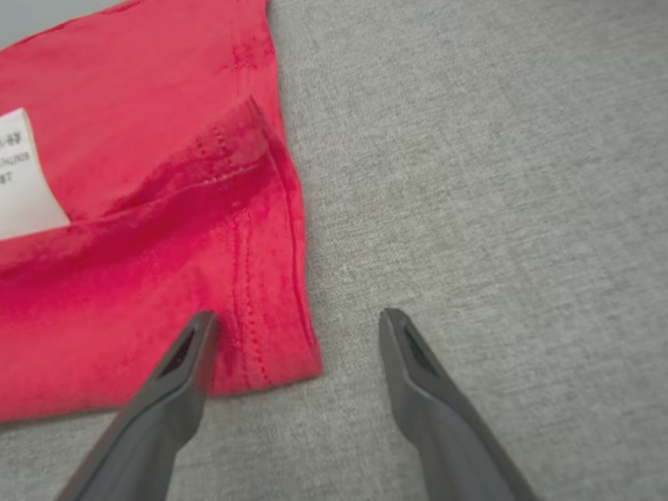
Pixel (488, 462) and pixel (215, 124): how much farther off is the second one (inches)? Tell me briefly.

Approximately 2.0in.

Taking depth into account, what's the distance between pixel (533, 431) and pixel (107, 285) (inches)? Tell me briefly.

Best guess: 4.8in.

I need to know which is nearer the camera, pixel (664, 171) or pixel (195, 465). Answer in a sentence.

Pixel (195, 465) is the nearer one.

